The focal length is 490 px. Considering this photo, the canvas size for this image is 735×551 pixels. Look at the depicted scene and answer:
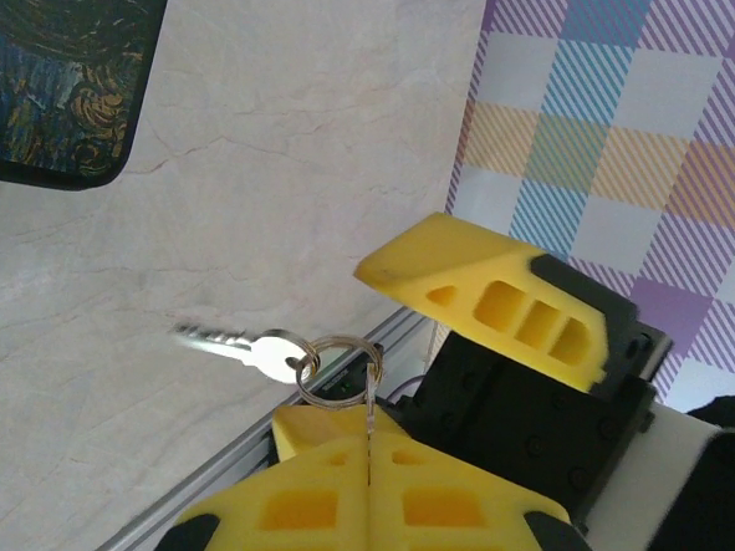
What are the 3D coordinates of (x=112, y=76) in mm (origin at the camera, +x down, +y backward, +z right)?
(-54, -131, -69)

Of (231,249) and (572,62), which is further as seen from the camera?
(572,62)

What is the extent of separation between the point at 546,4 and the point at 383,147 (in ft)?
1.059

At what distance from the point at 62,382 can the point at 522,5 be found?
2.080ft

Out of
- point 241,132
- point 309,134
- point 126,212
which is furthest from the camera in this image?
point 309,134

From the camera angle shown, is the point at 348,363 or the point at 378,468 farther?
the point at 348,363

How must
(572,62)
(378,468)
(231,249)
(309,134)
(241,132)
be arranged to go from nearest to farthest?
(378,468) < (241,132) < (231,249) < (309,134) < (572,62)

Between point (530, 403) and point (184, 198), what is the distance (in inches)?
8.45

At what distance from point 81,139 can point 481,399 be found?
0.473ft

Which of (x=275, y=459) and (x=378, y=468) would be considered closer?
(x=378, y=468)

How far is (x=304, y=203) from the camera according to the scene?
14.85 inches

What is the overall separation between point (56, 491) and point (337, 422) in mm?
229

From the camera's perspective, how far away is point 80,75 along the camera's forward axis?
124mm

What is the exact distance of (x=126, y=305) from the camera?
0.869 feet

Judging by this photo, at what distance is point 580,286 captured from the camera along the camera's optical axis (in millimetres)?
116

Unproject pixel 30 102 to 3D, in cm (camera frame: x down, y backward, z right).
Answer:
(-4.2, -11.6, -8.2)

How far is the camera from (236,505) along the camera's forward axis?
0.065 meters

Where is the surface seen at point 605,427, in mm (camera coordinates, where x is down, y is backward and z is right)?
(43, -136, 67)

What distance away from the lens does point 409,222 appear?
0.572 metres

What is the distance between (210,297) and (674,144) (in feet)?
1.819

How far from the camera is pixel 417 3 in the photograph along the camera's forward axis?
1.392ft

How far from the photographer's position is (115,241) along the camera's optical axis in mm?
247

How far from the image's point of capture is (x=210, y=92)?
267 millimetres
